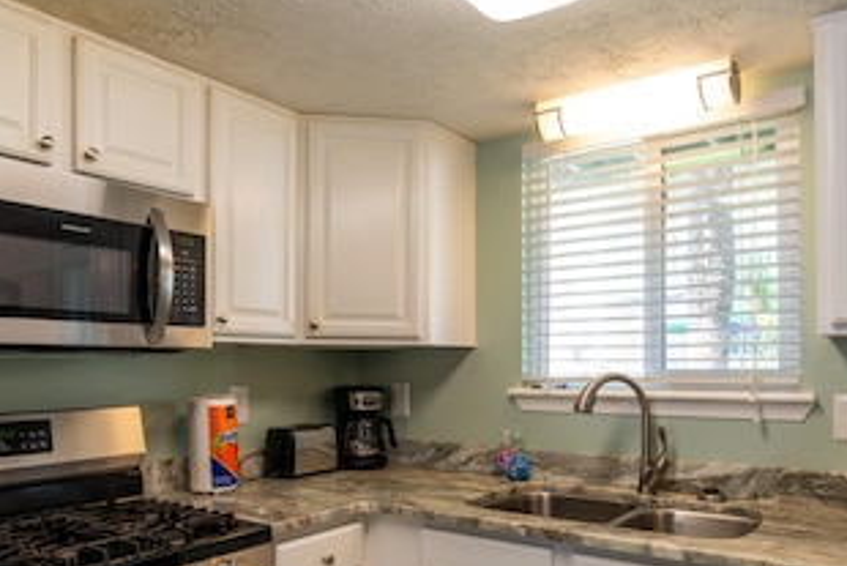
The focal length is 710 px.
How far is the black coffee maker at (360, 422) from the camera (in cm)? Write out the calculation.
Edge pixels: (365, 384), (365, 469)
True size: about 33.7 cm
Apparent size = 469 - 384 = 85 px
Distance from the camera = focal length * true size / apparent size = 710 * 33.7 / 85 = 281.5 cm
